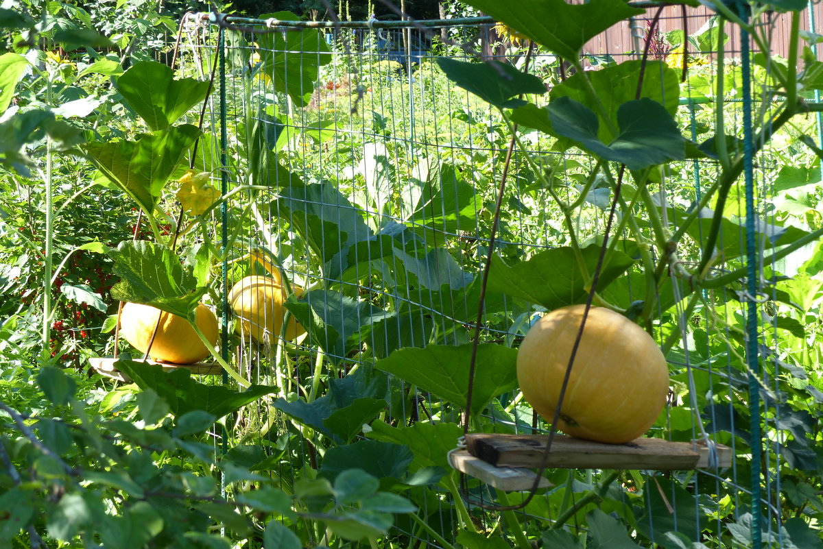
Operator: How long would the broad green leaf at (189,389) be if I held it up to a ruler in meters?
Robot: 0.32
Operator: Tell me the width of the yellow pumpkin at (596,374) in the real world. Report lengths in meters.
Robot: 0.21
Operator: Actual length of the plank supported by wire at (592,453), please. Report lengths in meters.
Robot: 0.37
